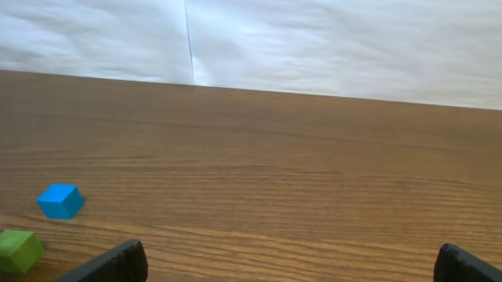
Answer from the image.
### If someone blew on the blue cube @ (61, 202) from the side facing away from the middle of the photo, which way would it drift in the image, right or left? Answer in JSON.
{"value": "right"}

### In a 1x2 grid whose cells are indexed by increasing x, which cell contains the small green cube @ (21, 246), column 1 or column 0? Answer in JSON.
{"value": "column 0"}

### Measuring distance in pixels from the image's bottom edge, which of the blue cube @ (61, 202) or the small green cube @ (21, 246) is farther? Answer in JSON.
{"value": "the blue cube"}

